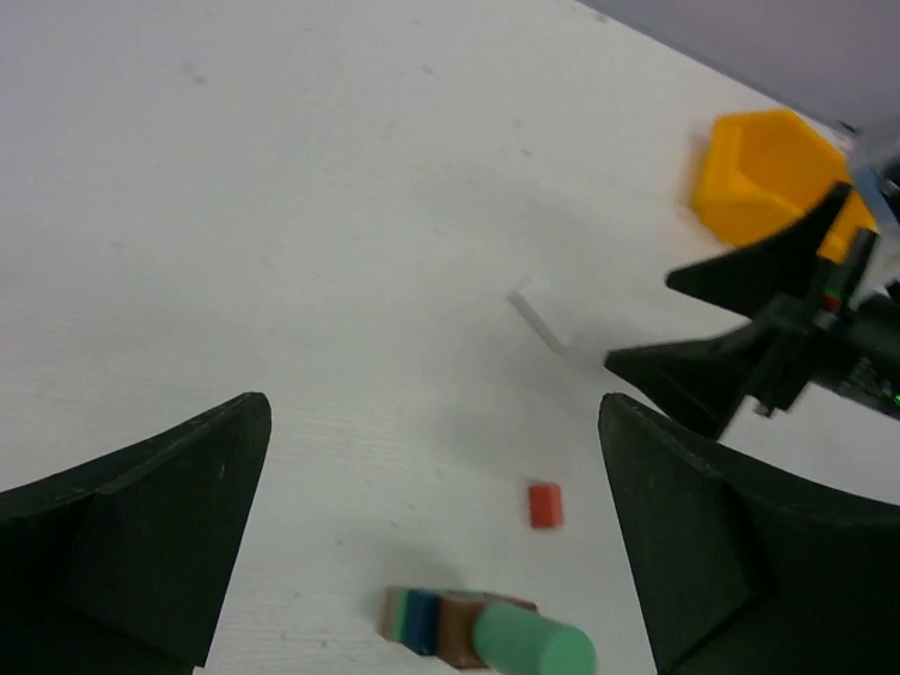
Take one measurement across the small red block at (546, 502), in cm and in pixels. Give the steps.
Physical size ≈ 3.0 cm
Edge pixels: (546, 483), (546, 528)
Apparent size = 528 - 483 = 45 px
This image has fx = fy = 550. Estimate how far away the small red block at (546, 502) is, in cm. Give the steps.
Depth = focal length × physical size / apparent size = 550 × 3.0 / 45 = 36.7 cm
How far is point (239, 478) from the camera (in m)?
0.131
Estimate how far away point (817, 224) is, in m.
0.314
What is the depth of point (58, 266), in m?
0.304
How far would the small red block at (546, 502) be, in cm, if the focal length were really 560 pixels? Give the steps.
Depth = focal length × physical size / apparent size = 560 × 3.0 / 45 = 37.3 cm
